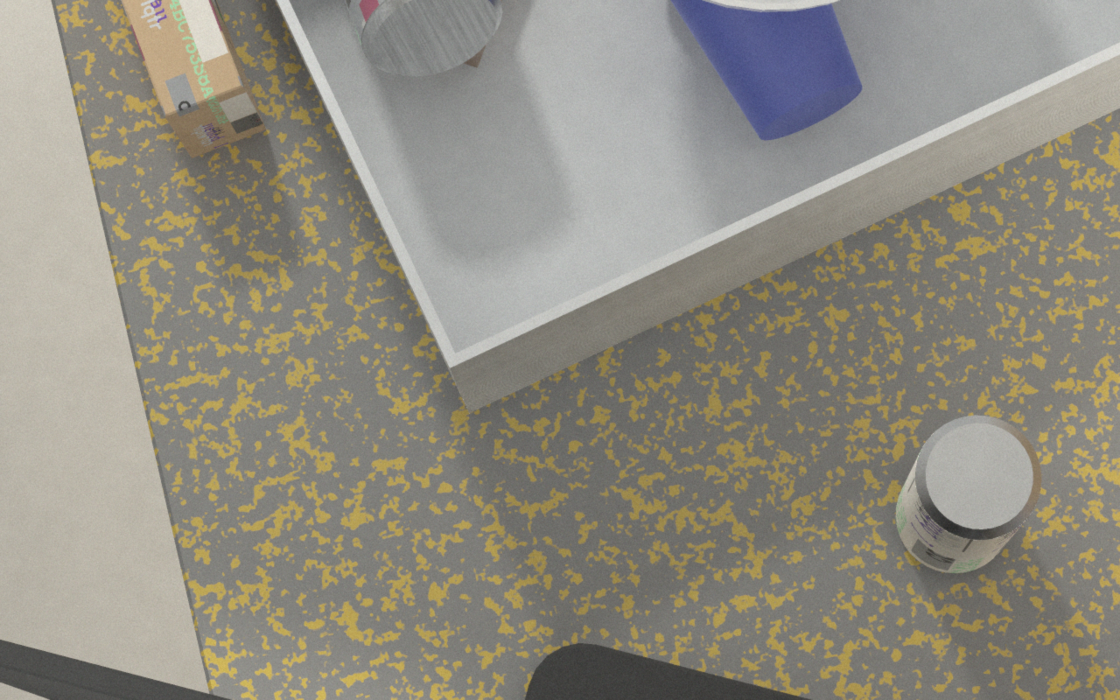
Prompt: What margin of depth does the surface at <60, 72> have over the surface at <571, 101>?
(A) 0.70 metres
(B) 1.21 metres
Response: A

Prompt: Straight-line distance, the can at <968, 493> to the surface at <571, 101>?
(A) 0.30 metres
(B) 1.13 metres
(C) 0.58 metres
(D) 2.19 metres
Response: A

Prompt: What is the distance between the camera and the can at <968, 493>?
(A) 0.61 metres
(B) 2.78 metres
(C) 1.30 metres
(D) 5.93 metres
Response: C

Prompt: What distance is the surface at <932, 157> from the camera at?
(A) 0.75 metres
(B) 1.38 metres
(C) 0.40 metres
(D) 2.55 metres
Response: B

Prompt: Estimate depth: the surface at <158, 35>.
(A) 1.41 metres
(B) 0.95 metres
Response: A

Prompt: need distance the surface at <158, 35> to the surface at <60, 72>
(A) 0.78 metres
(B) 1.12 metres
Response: A

